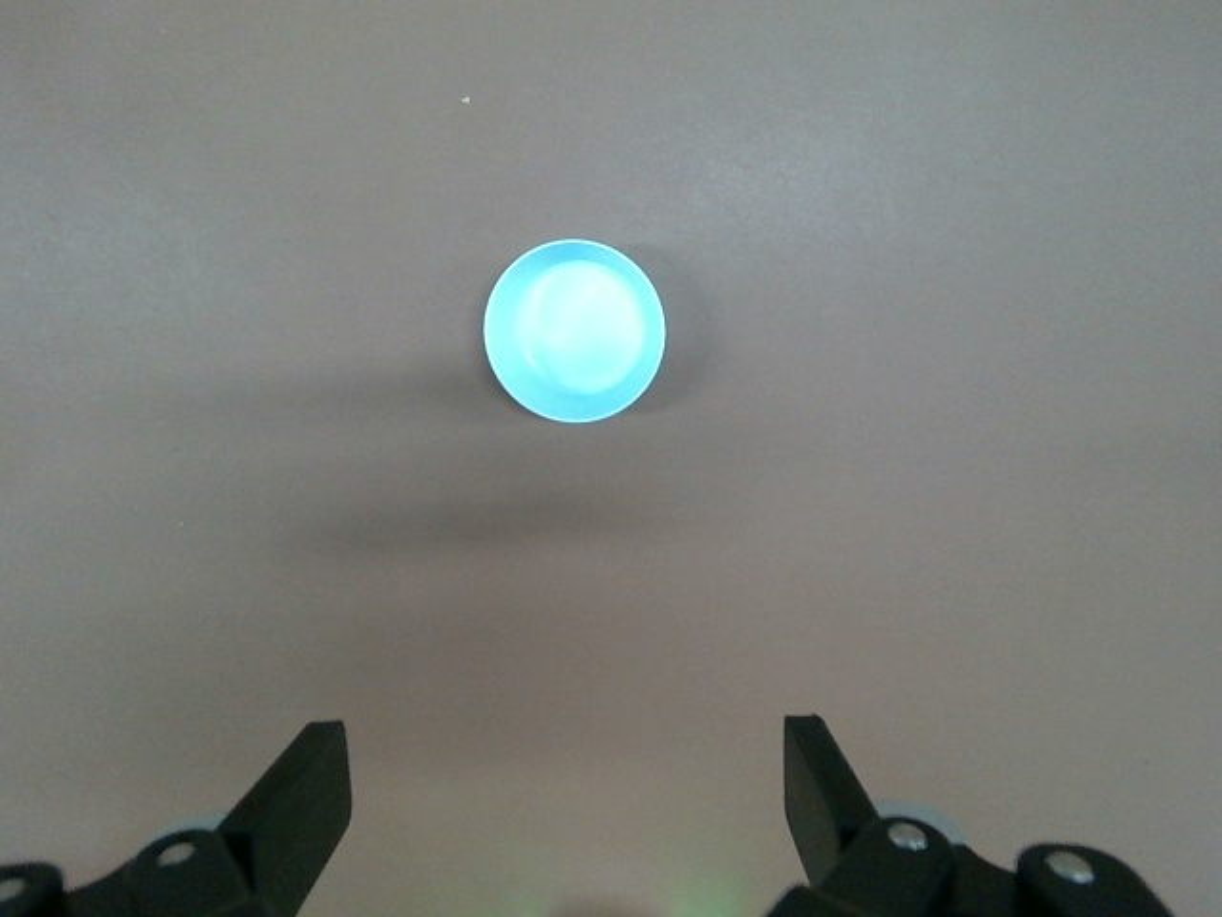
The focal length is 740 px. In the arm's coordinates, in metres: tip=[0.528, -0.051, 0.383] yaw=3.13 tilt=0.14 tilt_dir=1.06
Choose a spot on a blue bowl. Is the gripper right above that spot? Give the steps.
Blue bowl: at (573, 331)
Spot straight below the gripper: (631, 416)
Error right in the picture ≈ -0.041 m
Error up in the picture ≈ 0.063 m
Picture right, in the arm's axes = (cos(yaw), sin(yaw)) = (cos(3.13), sin(3.13)) = (-1.000, 0.012)
Picture up, in the arm's axes = (-sin(yaw), cos(yaw)) = (-0.012, -1.000)
Move = error right × picture right + error up × picture up = -0.041 × (-1.000, 0.012) + 0.063 × (-0.012, -1.000) = (0.040, -0.063) m
New position = tip + move = (0.528, -0.051) + (0.040, -0.063) = (0.568, -0.114) m
Distance to move = √(0.040² + (-0.063)²) = 0.075 m
Lined up (within 0.02 m)? 0.075 ≥ 0.02, so no
